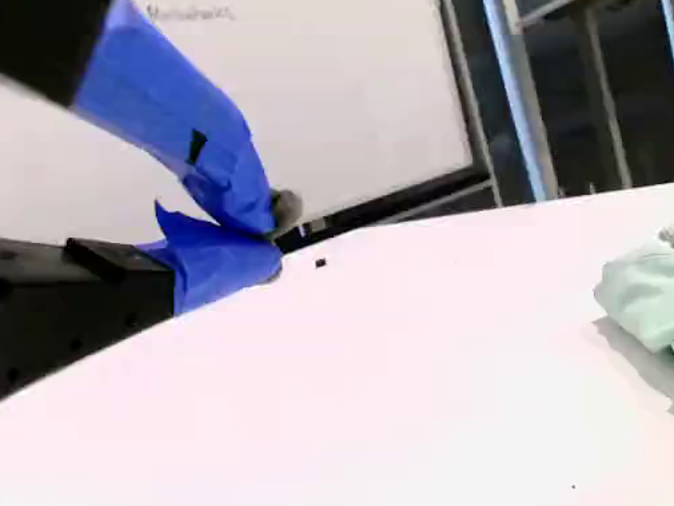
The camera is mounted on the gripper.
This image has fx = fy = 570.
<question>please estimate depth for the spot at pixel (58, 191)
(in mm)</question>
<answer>625 millimeters.</answer>
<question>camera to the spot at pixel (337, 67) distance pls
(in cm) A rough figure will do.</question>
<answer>79 centimeters.</answer>
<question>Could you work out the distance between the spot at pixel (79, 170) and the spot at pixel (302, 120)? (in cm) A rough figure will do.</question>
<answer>29 centimeters.</answer>
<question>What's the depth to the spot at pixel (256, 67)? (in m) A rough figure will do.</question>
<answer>0.73 meters.</answer>
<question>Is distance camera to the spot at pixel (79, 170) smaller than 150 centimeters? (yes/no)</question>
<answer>Yes.</answer>
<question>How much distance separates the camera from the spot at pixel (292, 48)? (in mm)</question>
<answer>756 millimeters.</answer>
